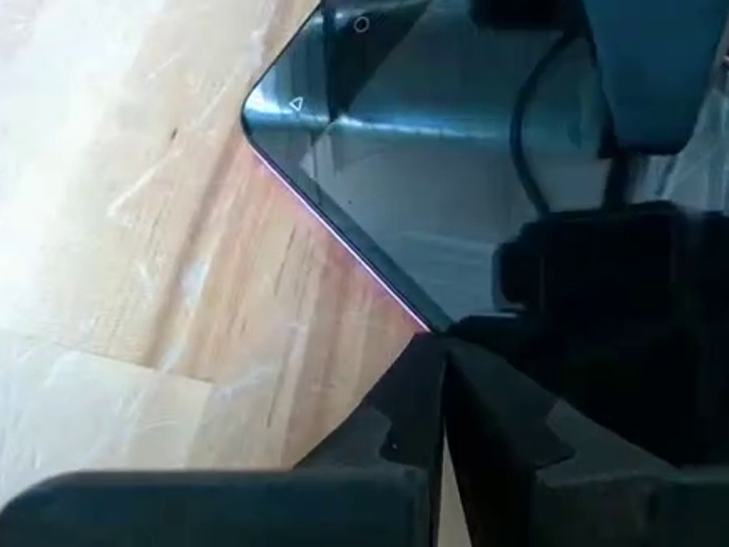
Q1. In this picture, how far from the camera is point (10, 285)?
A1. About 116 mm.

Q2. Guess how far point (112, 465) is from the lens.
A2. About 105 mm.

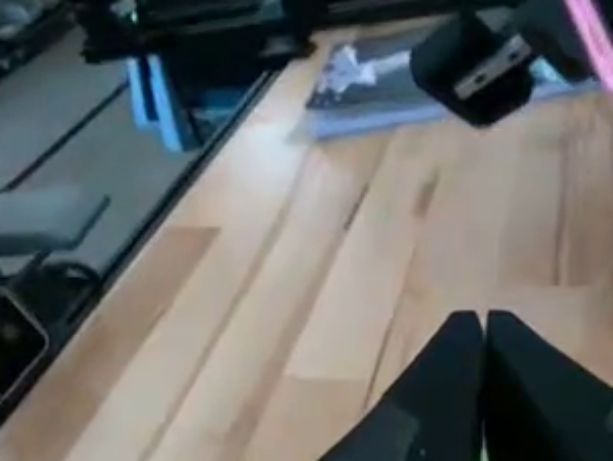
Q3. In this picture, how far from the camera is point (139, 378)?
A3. About 342 mm.

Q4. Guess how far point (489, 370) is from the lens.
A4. About 82 mm.

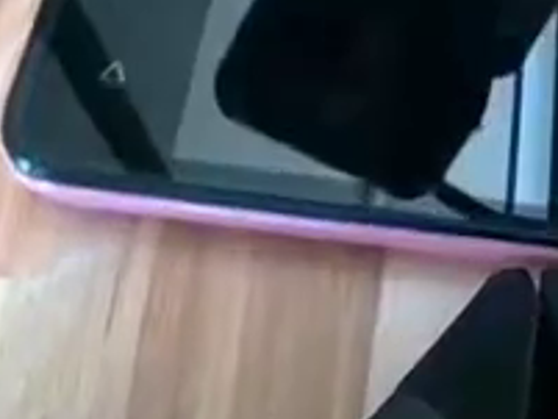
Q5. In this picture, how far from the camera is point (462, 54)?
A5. About 125 mm.

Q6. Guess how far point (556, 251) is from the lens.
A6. About 115 mm.

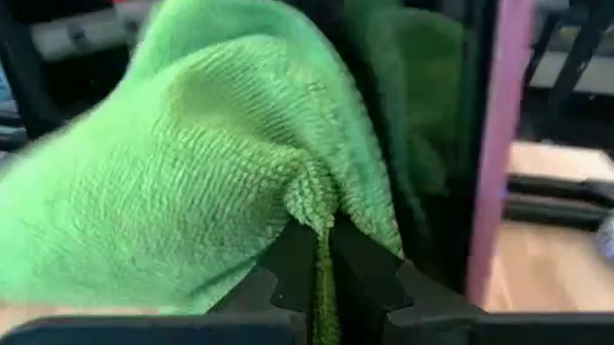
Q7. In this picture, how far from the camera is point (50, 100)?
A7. About 148 mm.

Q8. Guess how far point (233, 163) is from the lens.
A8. About 93 mm.

